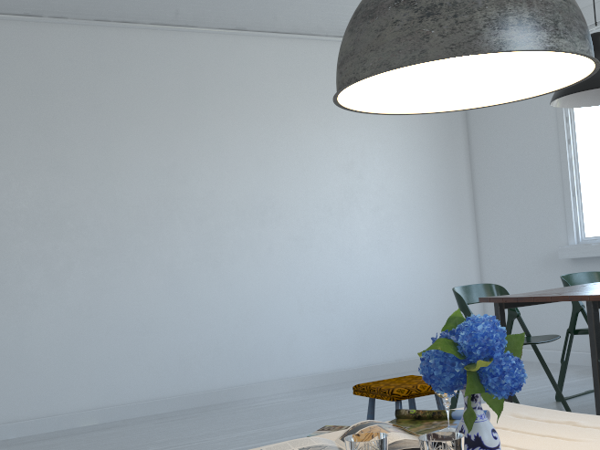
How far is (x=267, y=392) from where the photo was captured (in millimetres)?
8022

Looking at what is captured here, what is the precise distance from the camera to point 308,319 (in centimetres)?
833

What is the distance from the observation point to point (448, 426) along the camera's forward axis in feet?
7.18

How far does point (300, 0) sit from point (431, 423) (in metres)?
5.86

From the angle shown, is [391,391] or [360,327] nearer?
[391,391]

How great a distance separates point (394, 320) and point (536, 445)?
686cm

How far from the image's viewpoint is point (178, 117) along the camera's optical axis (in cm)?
790

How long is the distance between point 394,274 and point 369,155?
1.33 meters

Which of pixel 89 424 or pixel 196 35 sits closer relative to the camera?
pixel 89 424

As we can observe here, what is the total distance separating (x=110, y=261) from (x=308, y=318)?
6.96ft

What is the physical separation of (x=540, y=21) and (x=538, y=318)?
7.43 meters

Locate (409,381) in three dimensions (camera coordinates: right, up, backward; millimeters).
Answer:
(588, -843, -4293)

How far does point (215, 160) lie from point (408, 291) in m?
2.61

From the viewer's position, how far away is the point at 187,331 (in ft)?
25.4

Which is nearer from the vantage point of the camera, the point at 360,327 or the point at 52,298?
the point at 52,298

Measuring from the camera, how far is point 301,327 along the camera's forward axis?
829 cm

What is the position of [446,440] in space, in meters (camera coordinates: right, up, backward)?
(0.31, -0.45, -1.67)

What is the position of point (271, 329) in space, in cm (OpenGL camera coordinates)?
(-29, -105, -814)

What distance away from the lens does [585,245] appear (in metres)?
7.77

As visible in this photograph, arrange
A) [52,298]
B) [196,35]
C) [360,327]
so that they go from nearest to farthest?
[52,298] < [196,35] < [360,327]

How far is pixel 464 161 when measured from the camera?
372 inches

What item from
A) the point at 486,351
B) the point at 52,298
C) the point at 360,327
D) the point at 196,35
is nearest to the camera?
the point at 486,351

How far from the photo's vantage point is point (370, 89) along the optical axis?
209cm
